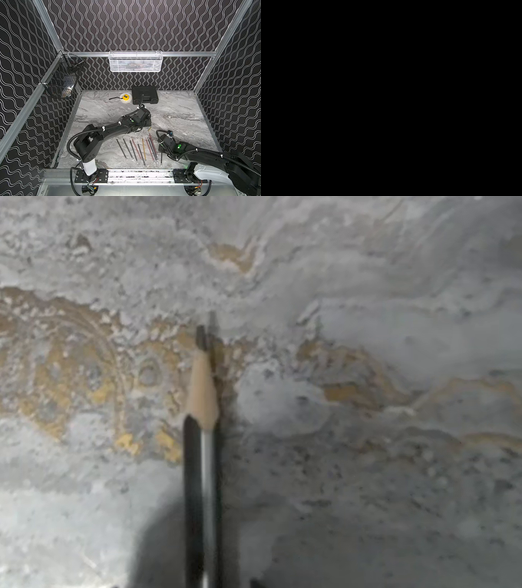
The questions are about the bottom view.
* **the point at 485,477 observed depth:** 9.8 cm
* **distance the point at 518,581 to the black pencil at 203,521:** 5.6 cm
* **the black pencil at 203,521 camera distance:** 10.3 cm
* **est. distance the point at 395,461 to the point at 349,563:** 2.0 cm
